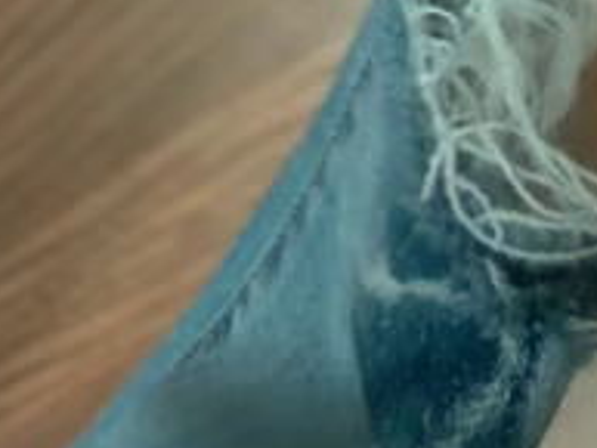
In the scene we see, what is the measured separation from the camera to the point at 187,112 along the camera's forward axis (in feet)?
1.082

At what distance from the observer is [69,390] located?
1.233ft

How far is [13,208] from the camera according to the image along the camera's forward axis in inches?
14.21

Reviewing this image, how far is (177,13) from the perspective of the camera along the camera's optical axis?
320 millimetres

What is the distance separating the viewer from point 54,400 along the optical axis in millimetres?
379

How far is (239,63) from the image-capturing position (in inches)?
12.54

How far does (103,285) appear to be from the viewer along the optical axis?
35.9 centimetres

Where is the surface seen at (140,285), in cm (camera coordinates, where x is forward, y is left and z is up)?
(35.4, 5.1, -2.0)

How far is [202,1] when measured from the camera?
317 mm

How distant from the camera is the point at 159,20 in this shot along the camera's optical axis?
32.3 cm

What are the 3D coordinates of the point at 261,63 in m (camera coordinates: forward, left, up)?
(0.316, 0.011, 0.050)
